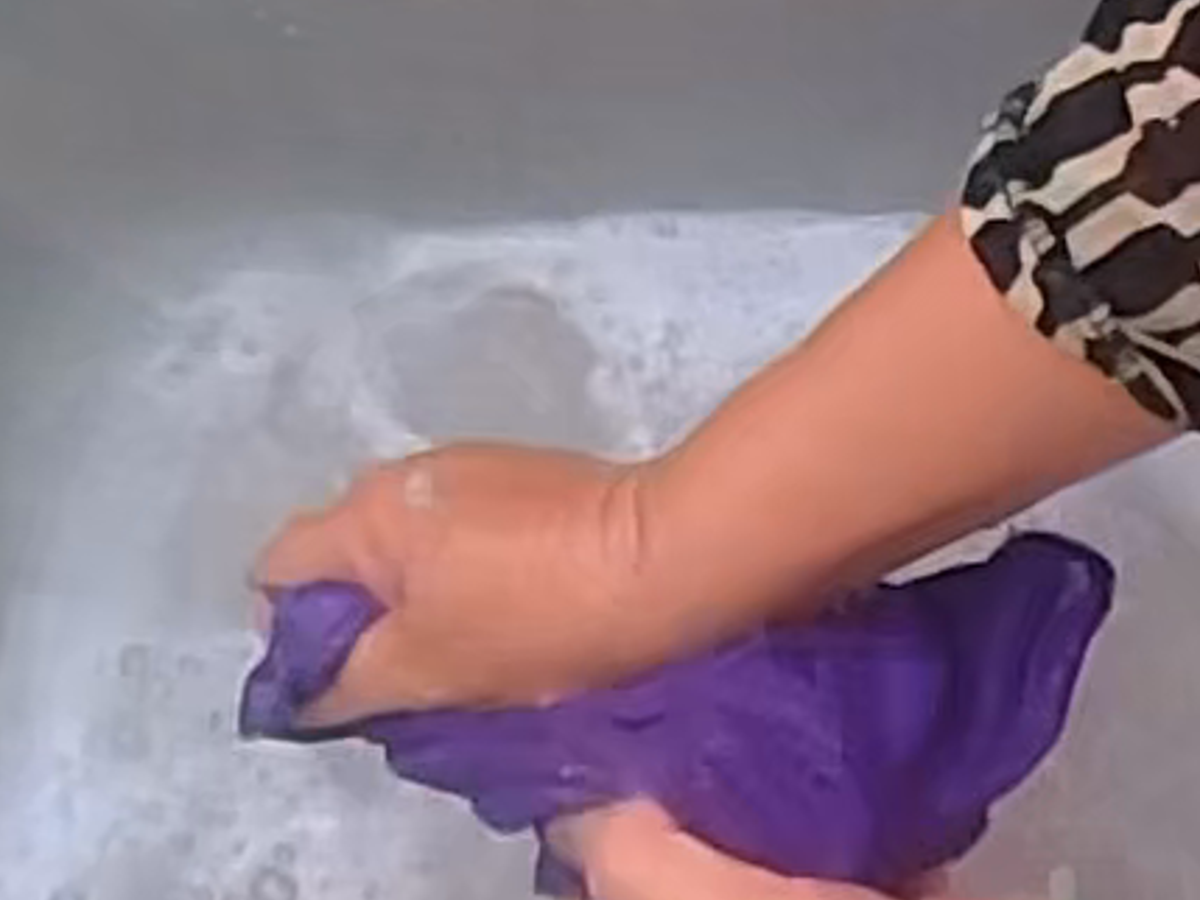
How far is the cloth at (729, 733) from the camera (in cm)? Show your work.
Edge pixels: (238, 722), (1089, 662)
True size ≈ 17.7 cm
Size in the image = √((1089 − 238)² + (722 − 662)²) = 853 px
Focal length ≈ 1920 px
Distance from the camera = focal length × true size / size in the image = 1920 × 17.7 / 853 = 39.8 cm
